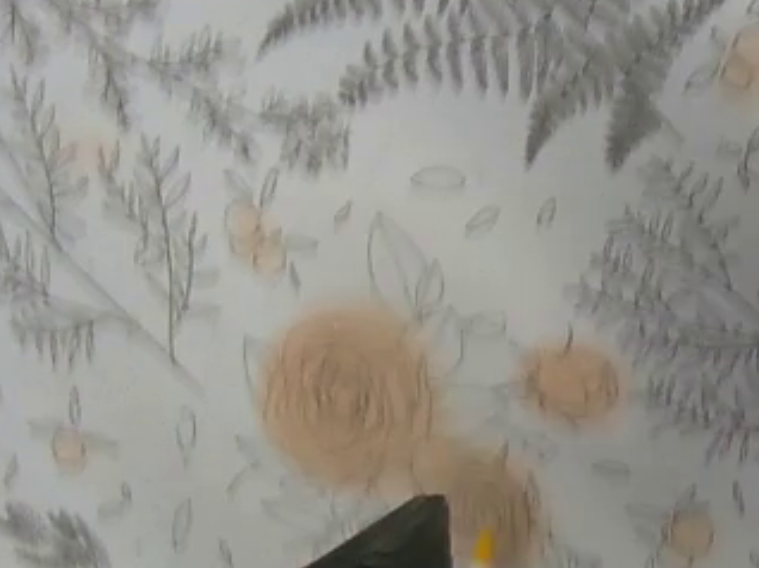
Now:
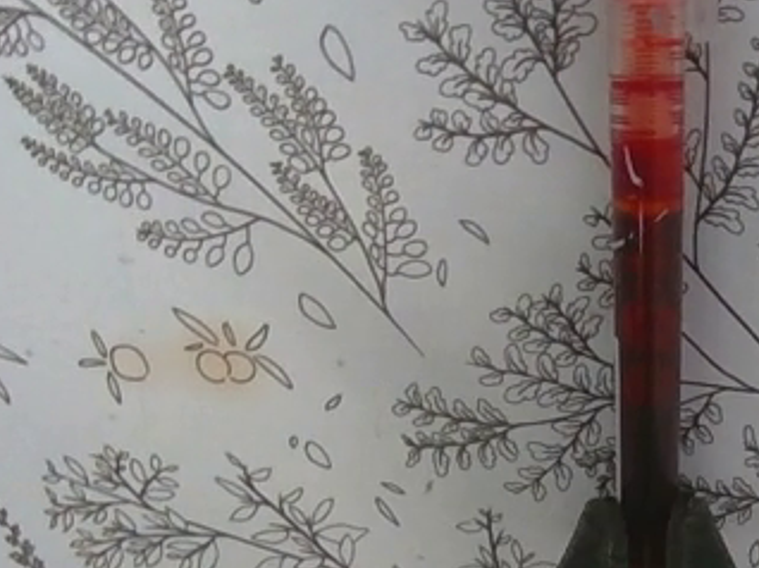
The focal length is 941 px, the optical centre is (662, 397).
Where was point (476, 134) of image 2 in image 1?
out of view
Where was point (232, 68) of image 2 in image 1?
out of view
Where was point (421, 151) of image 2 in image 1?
out of view
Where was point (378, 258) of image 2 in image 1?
out of view
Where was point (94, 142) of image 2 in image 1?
out of view
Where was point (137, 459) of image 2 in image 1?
out of view
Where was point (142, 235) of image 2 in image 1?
out of view
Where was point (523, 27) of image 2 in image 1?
out of view
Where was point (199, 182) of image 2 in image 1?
out of view
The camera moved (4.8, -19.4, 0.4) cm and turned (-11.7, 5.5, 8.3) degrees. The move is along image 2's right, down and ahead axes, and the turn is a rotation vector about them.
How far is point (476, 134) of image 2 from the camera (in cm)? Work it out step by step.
Match in image 1: out of view, so can't triangulate
Depth ≈ 12.9 cm
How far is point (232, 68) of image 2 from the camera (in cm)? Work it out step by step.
Match in image 1: out of view, so can't triangulate
Depth ≈ 12.5 cm
